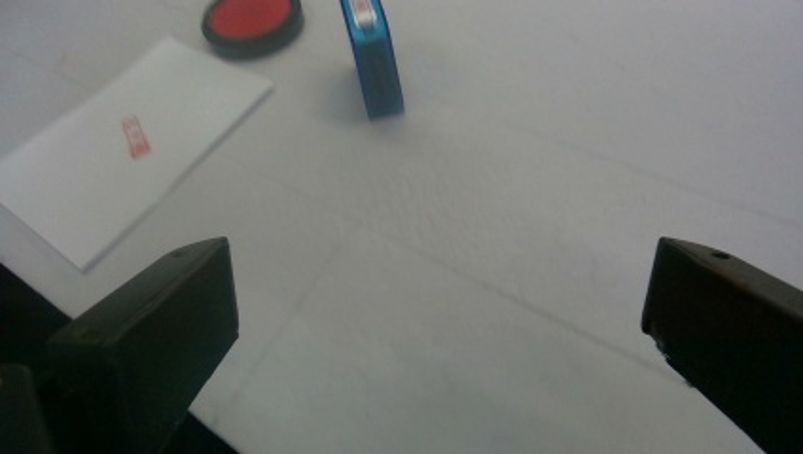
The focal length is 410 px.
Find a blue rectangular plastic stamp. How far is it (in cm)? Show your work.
Pixel: (375, 65)
Opposite edges: (356, 60), (393, 51)
Span in pixels = √((393 - 356)² + (60 - 51)²) = 38 px
Actual span ≈ 1.9 cm
Distance from the camera = focal length · actual span / span in pixels = 410 · 1.9 / 38 = 20.5 cm
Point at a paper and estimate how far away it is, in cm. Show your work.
Pixel: (93, 173)
Opposite edges: (30, 228), (209, 57)
Span in pixels = √((209 - 30)² + (228 - 57)²) = 248 px
Actual span ≈ 14.6 cm
Distance from the camera = focal length · actual span / span in pixels = 410 · 14.6 / 248 = 24.1 cm
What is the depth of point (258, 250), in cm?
20.3
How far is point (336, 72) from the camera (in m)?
0.26
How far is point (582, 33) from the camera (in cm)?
25.7
